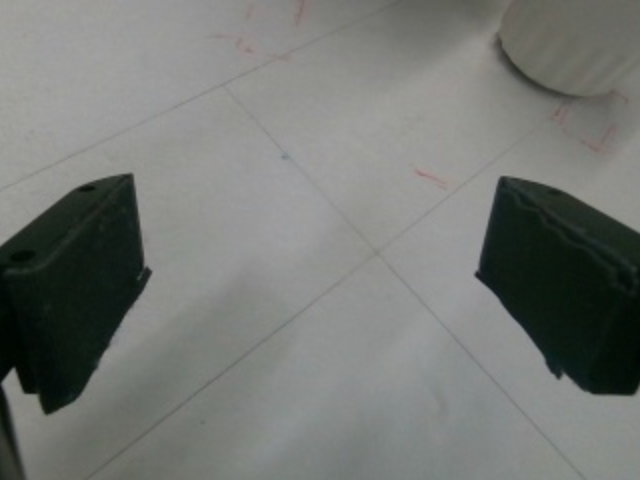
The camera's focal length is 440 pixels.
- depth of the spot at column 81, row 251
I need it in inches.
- approx. 2.8 in
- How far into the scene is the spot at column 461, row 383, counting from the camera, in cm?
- approx. 13.9 cm
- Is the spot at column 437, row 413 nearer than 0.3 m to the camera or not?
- yes
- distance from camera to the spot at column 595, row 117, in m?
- approx. 0.209 m
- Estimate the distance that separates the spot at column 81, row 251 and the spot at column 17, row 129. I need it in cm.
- approx. 10.8 cm
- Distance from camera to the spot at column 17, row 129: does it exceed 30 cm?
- no
